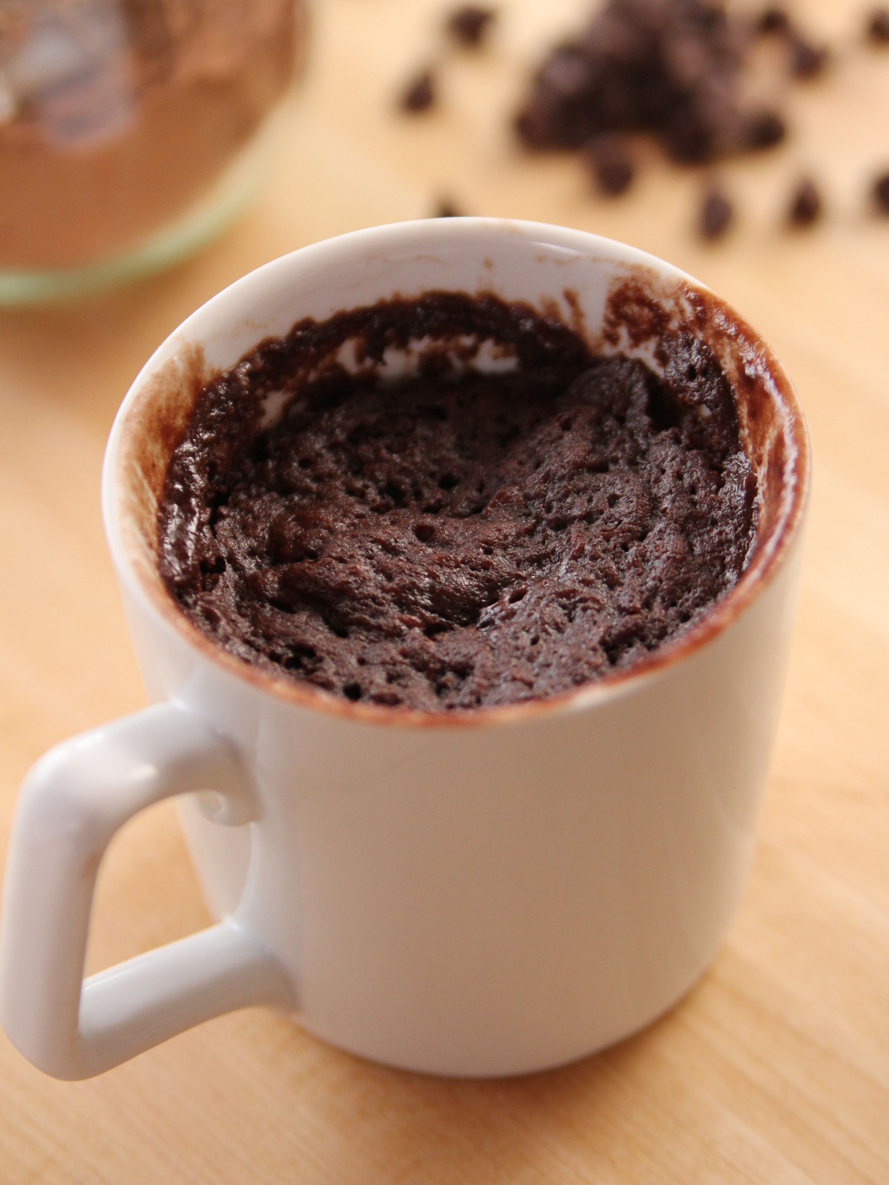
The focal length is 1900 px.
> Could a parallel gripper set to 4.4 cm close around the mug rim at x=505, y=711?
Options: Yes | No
No
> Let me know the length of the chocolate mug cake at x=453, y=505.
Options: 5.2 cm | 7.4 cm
7.4 cm
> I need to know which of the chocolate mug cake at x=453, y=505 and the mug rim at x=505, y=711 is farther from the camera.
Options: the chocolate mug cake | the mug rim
the chocolate mug cake
